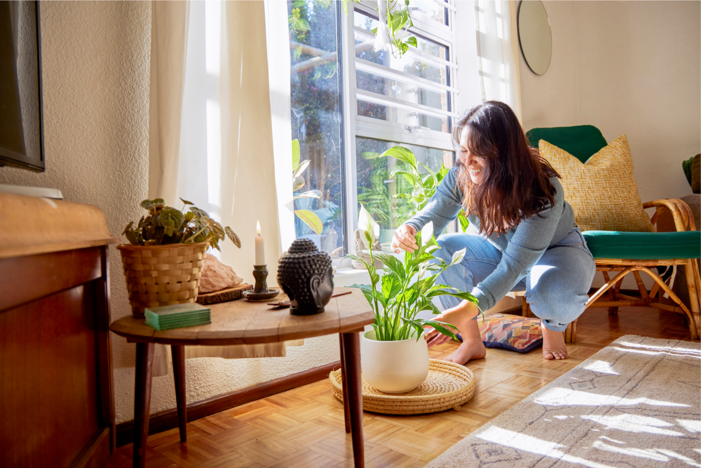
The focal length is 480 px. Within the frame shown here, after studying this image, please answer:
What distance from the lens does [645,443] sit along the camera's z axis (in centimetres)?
106

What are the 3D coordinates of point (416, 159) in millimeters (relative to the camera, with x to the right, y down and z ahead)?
(341, -381, 2475)

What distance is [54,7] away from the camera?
3.60 feet

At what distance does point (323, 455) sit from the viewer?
110 centimetres

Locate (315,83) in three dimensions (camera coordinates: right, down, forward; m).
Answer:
(-0.14, -0.61, 1.95)

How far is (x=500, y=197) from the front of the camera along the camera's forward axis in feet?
5.21

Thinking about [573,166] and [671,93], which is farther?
[671,93]

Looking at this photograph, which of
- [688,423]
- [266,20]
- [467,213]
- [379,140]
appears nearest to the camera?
[688,423]

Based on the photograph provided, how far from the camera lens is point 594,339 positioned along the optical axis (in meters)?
2.08

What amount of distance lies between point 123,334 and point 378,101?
1.72 m

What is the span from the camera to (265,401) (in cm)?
148

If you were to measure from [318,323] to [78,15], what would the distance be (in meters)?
0.96

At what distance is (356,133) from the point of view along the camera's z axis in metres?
2.09

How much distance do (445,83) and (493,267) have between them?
1.34 m

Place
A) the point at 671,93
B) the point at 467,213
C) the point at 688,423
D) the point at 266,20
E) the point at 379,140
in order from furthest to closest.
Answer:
the point at 671,93 > the point at 379,140 > the point at 467,213 > the point at 266,20 > the point at 688,423

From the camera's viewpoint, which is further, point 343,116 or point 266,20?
point 343,116

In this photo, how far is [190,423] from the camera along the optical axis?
132 centimetres

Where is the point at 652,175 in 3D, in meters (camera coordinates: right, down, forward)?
(1.99, -0.38, 3.17)

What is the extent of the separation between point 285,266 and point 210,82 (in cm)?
69

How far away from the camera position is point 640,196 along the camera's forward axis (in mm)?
3221

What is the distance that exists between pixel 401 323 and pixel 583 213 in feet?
3.96

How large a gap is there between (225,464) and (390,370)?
0.50 m

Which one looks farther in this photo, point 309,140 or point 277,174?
point 309,140
